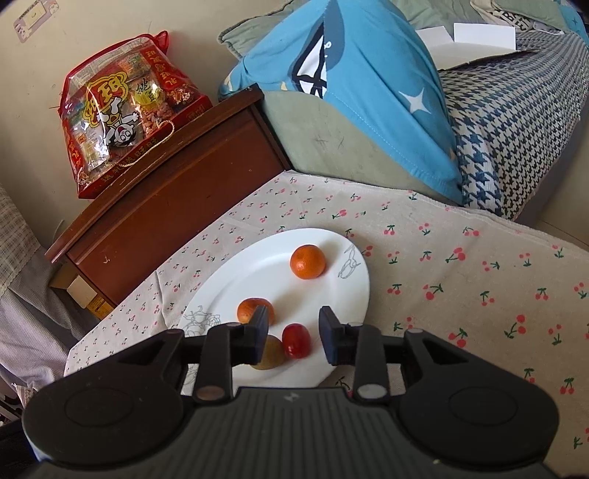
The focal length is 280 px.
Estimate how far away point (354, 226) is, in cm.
27.6
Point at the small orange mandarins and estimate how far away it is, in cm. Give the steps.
Pixel: (307, 262)
Edges: (291, 270), (324, 254)
Span in the image = sqrt((324 - 291)**2 + (270 - 254)**2) = 37 px
Real span ~ 3.3 cm
Distance from the camera = focal length * real span / span in the image = 280 * 3.3 / 37 = 25.0 cm
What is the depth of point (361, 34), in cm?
16.9
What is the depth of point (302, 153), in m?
0.435
